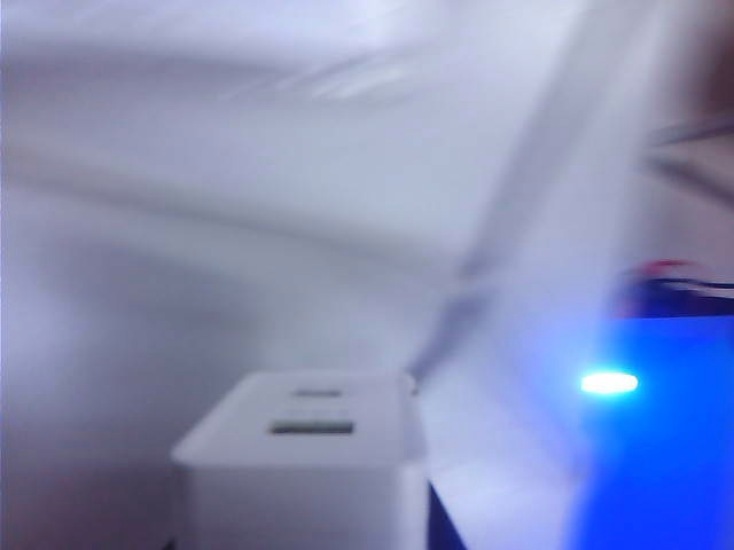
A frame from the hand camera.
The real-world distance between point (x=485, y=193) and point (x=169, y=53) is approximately nine centimetres.
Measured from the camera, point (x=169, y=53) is twelve centimetres away.
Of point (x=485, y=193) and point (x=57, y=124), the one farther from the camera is point (x=485, y=193).
